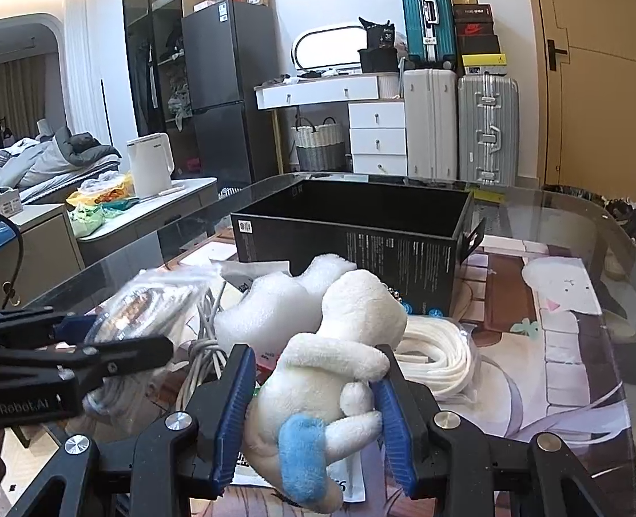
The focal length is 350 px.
In camera coordinates, the spot at pixel (449, 245) has a depth of 0.20 m.
Of the spot at pixel (593, 341) and the spot at pixel (86, 27), the lower depth value goes to the spot at pixel (593, 341).
The camera is separated from the spot at pixel (305, 138) by 2.14 m.
Comparing the spot at pixel (21, 152) with the spot at pixel (468, 207), the object at greater depth is the spot at pixel (21, 152).
